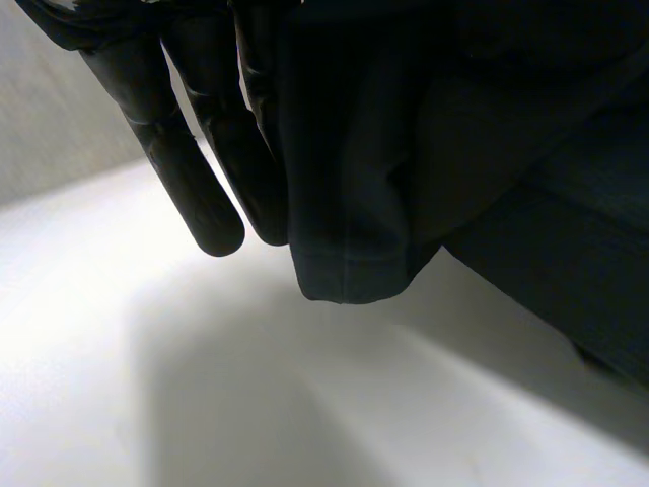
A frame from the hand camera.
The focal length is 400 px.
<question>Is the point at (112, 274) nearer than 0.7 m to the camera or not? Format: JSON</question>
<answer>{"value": true}</answer>
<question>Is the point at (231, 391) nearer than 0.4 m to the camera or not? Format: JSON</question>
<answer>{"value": true}</answer>
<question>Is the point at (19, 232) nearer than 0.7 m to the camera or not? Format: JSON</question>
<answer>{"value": true}</answer>
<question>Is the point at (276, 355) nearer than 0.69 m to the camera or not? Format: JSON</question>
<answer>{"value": true}</answer>
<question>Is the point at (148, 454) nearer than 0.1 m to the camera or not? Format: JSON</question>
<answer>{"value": false}</answer>
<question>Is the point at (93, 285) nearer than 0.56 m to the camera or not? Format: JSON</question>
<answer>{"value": true}</answer>
